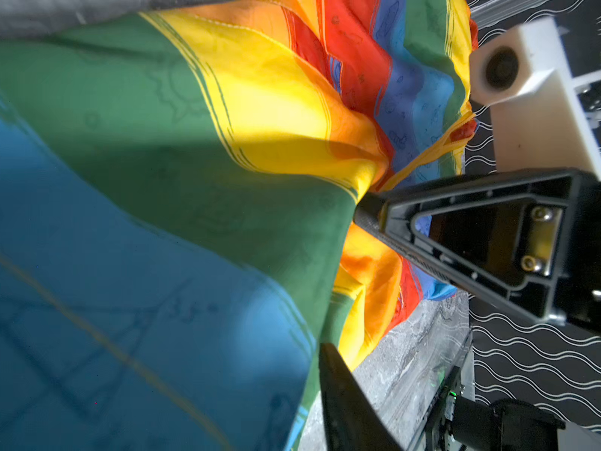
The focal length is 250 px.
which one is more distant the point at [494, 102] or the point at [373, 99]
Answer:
The point at [373, 99]
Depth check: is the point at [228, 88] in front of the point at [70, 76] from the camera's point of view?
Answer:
No
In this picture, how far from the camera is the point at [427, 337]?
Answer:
40.7cm
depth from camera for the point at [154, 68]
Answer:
7.6cm
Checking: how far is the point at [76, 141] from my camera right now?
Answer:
6.6cm
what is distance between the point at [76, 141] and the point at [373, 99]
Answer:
20.0cm
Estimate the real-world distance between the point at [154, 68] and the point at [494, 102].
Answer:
17.7cm
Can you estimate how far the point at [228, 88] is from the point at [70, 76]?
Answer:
4.9cm
